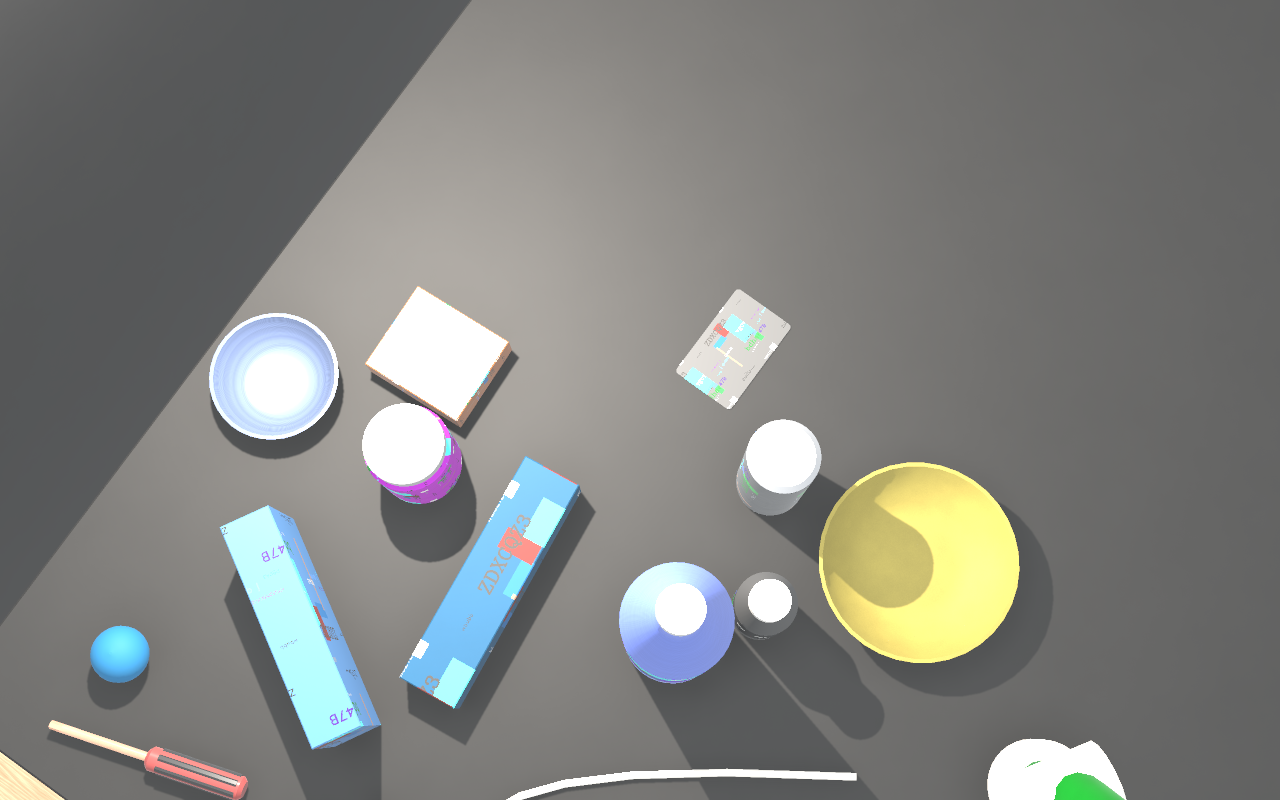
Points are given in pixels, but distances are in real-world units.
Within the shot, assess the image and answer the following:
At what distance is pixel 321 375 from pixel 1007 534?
54.9 cm

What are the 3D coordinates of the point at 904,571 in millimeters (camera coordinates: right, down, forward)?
(205, 133, 1204)

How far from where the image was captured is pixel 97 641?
1.163m

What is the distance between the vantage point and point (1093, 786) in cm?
102.6

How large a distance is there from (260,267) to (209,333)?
3.47 inches

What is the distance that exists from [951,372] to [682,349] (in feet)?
0.708

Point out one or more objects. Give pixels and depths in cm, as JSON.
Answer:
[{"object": "bottle", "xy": [764, 605], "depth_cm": 109.2}, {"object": "ball", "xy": [119, 654], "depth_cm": 115.6}]

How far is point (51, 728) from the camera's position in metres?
1.175

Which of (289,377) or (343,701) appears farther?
(289,377)

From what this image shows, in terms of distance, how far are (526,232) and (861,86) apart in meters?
0.304

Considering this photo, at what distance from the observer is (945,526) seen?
1210 mm

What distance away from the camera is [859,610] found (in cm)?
118.8

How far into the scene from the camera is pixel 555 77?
1.289 metres

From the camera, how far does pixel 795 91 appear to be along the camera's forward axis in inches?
50.61

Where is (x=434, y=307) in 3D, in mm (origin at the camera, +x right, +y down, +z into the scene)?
(-162, -73, 1220)

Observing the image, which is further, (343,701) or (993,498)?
(993,498)

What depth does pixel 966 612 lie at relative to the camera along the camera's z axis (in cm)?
118.9
